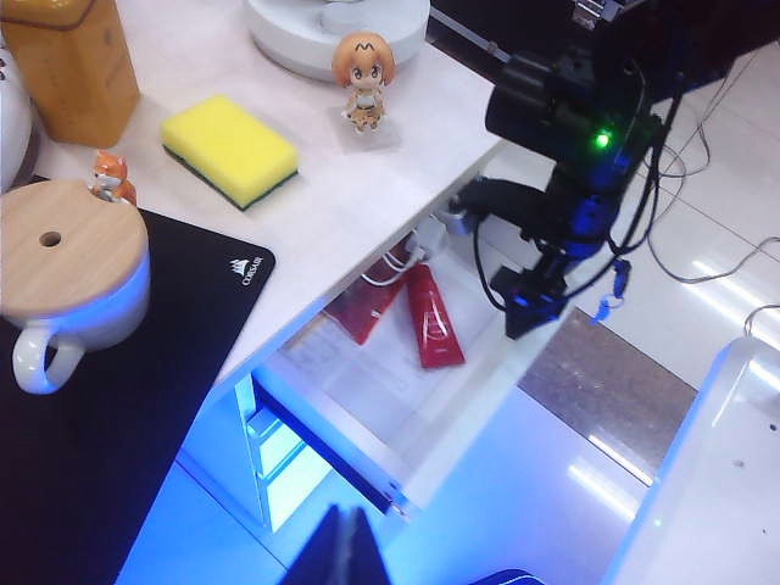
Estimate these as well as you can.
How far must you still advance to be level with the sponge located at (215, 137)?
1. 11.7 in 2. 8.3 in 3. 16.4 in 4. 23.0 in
3. 16.4 in
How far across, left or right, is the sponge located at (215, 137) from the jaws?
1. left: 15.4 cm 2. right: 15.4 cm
1. left: 15.4 cm
